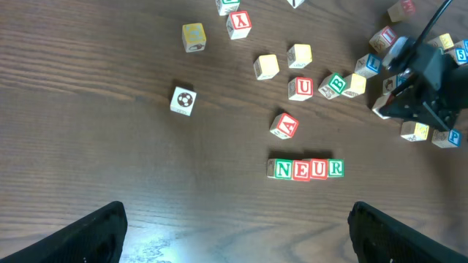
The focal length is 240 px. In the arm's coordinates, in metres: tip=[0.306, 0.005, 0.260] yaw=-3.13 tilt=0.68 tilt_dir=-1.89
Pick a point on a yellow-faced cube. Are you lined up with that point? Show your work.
Yellow-faced cube: at (194, 36)
Spot straight below the gripper: (187, 185)
Gap right in the image ≈ -0.003 m
Gap up in the image ≈ 0.219 m
Image right, in the arm's axes = (cos(yaw), sin(yaw)) = (cos(-3.13), sin(-3.13)) = (-1.000, -0.012)
Image up, in the arm's axes = (-sin(yaw), cos(yaw)) = (0.012, -1.000)
Move = gap right * image right + gap up * image up = -0.003 * (-1.000, -0.012) + 0.219 * (0.012, -1.000) = (0.006, -0.219) m
Goal = tip + move = (0.306, 0.005) + (0.006, -0.219) = (0.312, -0.214) m
Distance to move = sqrt(0.006^2 + (-0.219)^2) = 0.219 m
Lined up (within 0.02 m)? 0.219 >= 0.02, so no
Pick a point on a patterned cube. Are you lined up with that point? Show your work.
Patterned cube: at (301, 84)
Spot straight below the gripper: (187, 185)
Gap right in the image ≈ 0.172 m
Gap up in the image ≈ 0.164 m
Image right, in the arm's axes = (cos(yaw), sin(yaw)) = (cos(-3.13), sin(-3.13)) = (-1.000, -0.012)
Image up, in the arm's axes = (-sin(yaw), cos(yaw)) = (0.012, -1.000)
Move = gap right * image right + gap up * image up = 0.172 * (-1.000, -0.012) + 0.164 * (0.012, -1.000) = (-0.170, -0.166) m
Goal = tip + move = (0.306, 0.005) + (-0.170, -0.166) = (0.136, -0.161) m
Distance to move = sqrt((-0.170)^2 + (-0.166)^2) = 0.238 m
Lined up (within 0.02 m)? 0.238 >= 0.02, so no
